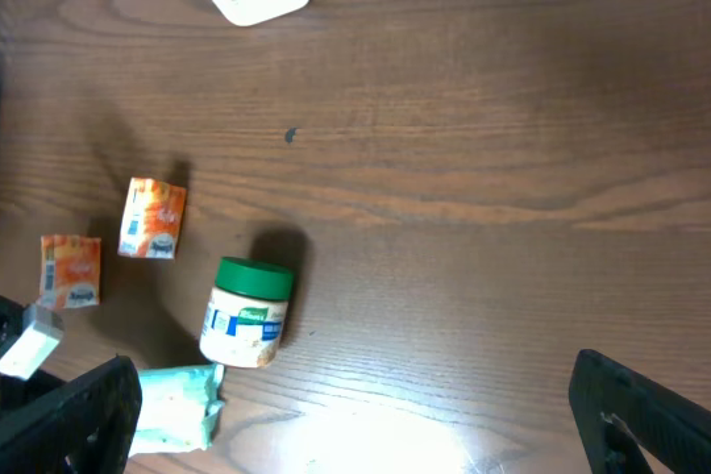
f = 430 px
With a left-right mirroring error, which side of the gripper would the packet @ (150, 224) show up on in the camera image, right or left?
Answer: Right.
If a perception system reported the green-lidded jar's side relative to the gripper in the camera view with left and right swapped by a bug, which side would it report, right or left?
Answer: Right.
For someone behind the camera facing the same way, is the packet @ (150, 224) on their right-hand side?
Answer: No.
